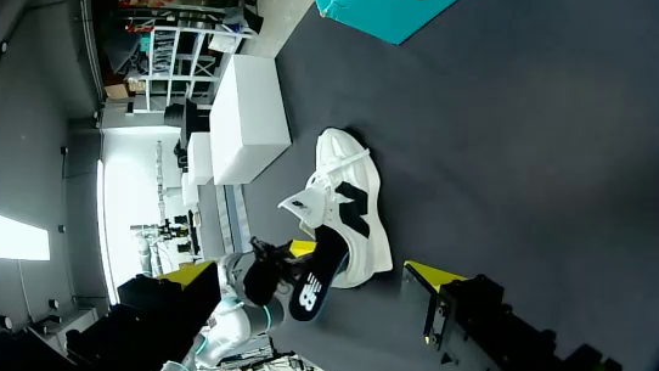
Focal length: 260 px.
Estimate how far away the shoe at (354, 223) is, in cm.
44.6
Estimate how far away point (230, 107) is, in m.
0.697
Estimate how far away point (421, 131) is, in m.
0.352
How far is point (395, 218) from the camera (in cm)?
40.2
